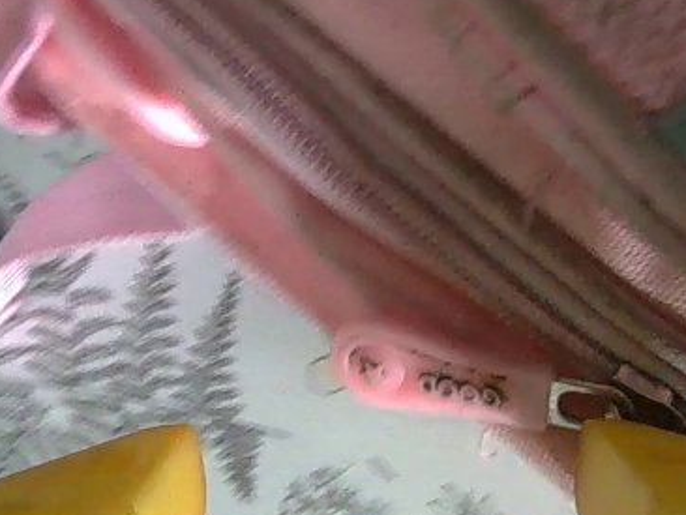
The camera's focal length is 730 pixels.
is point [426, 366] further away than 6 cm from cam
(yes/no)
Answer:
yes
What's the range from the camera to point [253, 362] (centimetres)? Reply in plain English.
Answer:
The estimated depth of point [253, 362] from the camera is 16.0 cm.
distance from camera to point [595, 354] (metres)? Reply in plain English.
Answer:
From the viewpoint of this photo, point [595, 354] is 0.100 m away.
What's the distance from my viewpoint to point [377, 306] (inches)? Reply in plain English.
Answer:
In this image, the depth of point [377, 306] is roughly 4.3 in.
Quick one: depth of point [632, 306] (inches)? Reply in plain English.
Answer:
Point [632, 306] is at a depth of 3.7 in.
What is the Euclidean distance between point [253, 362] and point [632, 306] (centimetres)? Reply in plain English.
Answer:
As the crow flies, point [253, 362] to point [632, 306] is 8.7 cm.
